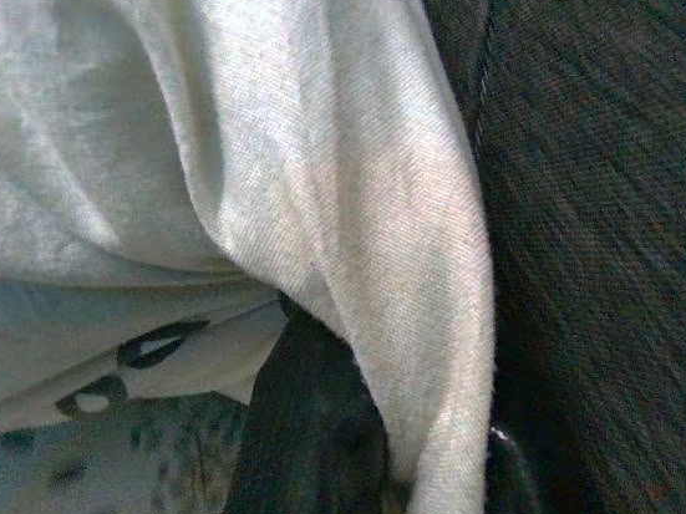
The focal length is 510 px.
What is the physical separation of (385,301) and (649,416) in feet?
0.115

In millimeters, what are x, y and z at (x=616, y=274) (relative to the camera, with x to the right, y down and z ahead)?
(35, 2, 65)

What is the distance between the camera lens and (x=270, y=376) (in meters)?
0.065

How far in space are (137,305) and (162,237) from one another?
2.3 cm

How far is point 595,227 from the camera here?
67 millimetres

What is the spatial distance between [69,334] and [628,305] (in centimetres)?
8.4

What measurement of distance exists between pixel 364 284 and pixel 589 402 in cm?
3.4

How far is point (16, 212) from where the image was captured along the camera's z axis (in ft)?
0.225

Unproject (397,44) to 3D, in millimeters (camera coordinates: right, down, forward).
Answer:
(7, -25, 60)

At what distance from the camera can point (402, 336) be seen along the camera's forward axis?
0.199ft

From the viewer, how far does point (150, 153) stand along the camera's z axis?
0.066 m

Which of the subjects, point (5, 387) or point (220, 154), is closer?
point (220, 154)

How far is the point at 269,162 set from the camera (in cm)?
6.1

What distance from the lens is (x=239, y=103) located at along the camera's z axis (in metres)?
0.061

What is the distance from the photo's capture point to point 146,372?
102 millimetres

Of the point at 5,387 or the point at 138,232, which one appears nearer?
the point at 138,232

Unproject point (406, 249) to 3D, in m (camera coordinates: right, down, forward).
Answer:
(0.007, -0.001, 0.060)

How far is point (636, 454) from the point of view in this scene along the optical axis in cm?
6.4

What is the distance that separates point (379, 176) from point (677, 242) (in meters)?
0.037
